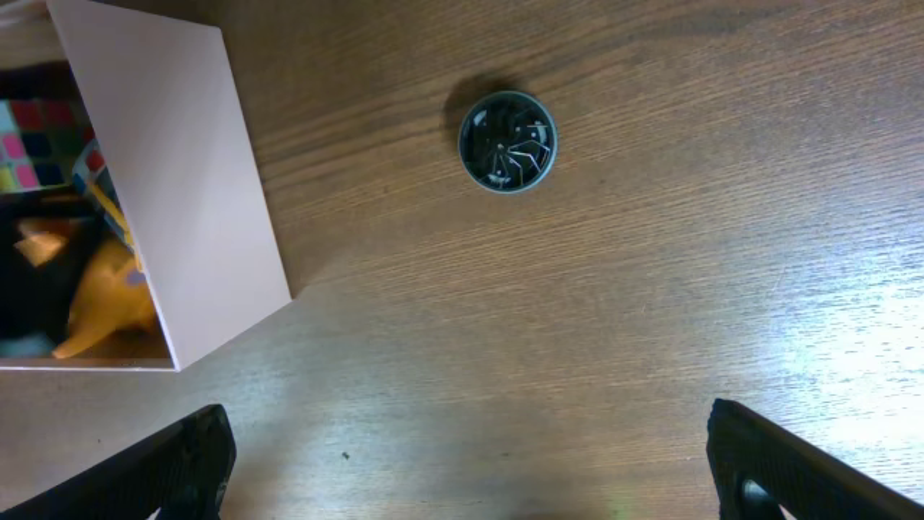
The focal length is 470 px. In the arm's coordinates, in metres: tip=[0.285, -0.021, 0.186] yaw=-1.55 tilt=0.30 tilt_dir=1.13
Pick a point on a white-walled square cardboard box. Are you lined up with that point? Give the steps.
White-walled square cardboard box: pixel (149, 59)
Where the gripper would land: (550, 222)
Gap right in the picture ≈ -0.206 m
Gap up in the picture ≈ 0.089 m
Picture right, in the arm's axes = (cos(yaw), sin(yaw)) = (cos(-1.55), sin(-1.55)) = (0.021, -1.000)
Picture up, in the arm's axes = (-sin(yaw), cos(yaw)) = (1.000, 0.021)
Move = gap right × picture right + gap up × picture up = -0.206 × (0.021, -1.000) + 0.089 × (1.000, 0.021) = (0.085, 0.208) m
Goal = tip + move = (0.285, -0.021) + (0.085, 0.208) = (0.370, 0.187) m
Length of the move = √(0.085² + 0.208²) = 0.225 m
Lined up (within 0.02 m)? 0.225 ≥ 0.02, so no
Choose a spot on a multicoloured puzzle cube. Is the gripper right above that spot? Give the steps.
Multicoloured puzzle cube: pixel (46, 130)
Where the gripper would land: (550, 222)
Gap right in the picture ≈ -0.327 m
Gap up in the picture ≈ 0.052 m
Picture right, in the arm's axes = (cos(yaw), sin(yaw)) = (cos(-1.55), sin(-1.55)) = (0.021, -1.000)
Picture up, in the arm's axes = (-sin(yaw), cos(yaw)) = (1.000, 0.021)
Move = gap right × picture right + gap up × picture up = -0.327 × (0.021, -1.000) + 0.052 × (1.000, 0.021) = (0.045, 0.328) m
Goal = tip + move = (0.285, -0.021) + (0.045, 0.328) = (0.330, 0.307) m
Length of the move = √(0.045² + 0.328²) = 0.331 m
Lined up (within 0.02 m)? 0.331 ≥ 0.02, so no
